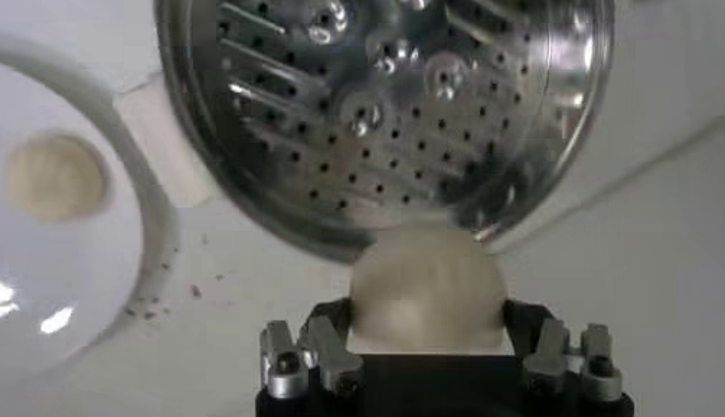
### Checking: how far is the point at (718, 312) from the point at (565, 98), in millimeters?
252 mm.

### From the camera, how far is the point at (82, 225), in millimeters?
498 mm.

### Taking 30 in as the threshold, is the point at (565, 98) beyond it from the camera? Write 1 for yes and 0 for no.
0

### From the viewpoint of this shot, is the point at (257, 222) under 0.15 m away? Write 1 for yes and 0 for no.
0

